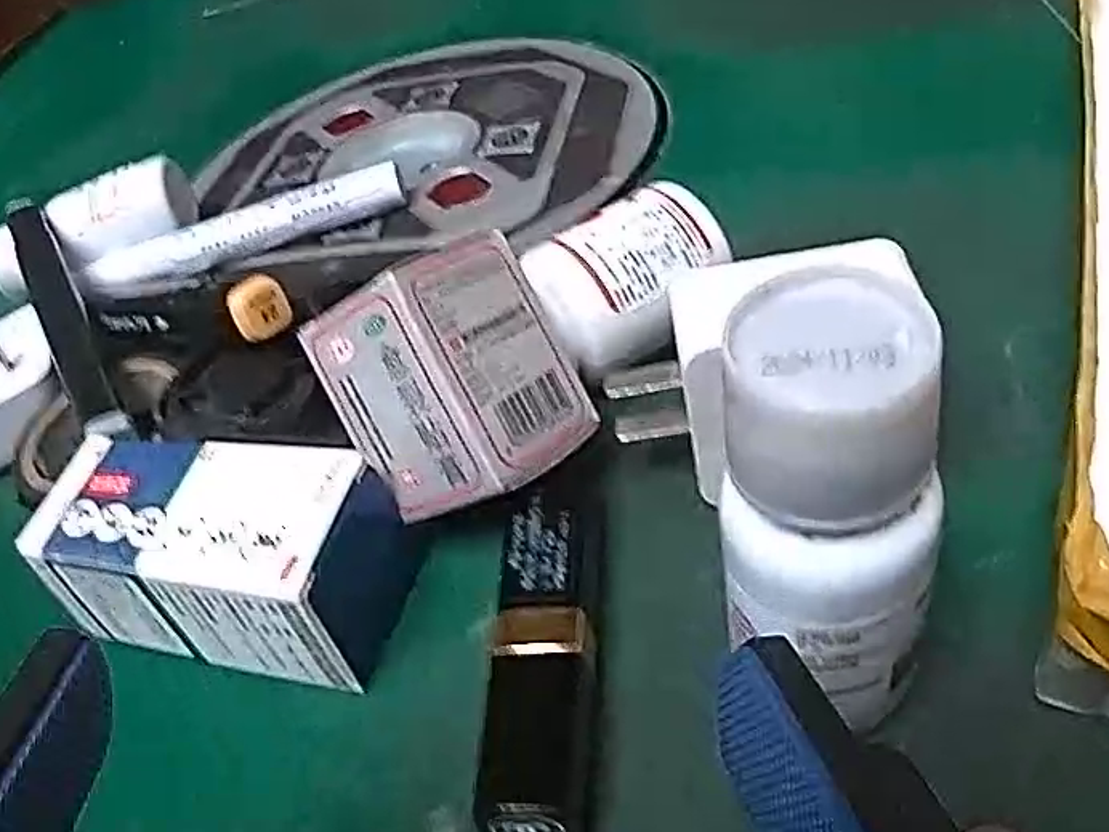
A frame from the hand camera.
Would it be a mistake to describe the black lipstick tube as being to the right of the white bottle @ x=826, y=481 in this photo? Answer: yes
Of the two ends of the x-interval covering the white bottle @ x=826, y=481 and the black lipstick tube, which, left or right, is set by the black lipstick tube? Answer: left
Which side of the photo, top or bottom, should a crop start from so that the black lipstick tube disappears before the white bottle @ x=826, y=481? Answer: bottom
If the camera focused exactly on the white bottle @ x=826, y=481, would the black lipstick tube be blurred because it lies in front of the focus or behind the focus? Answer: behind the focus
